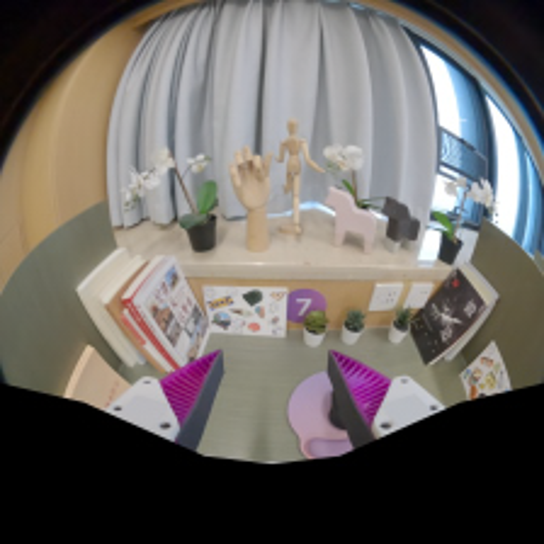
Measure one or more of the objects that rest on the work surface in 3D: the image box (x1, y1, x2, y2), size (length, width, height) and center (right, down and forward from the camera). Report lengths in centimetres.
small potted succulent: [304, 311, 328, 347], [5.6, 4.4, 9.4], [10.9, 15.1, 52.2] cm
small potted succulent: [340, 311, 364, 345], [5.4, 3.6, 9.4], [21.0, 15.2, 51.9] cm

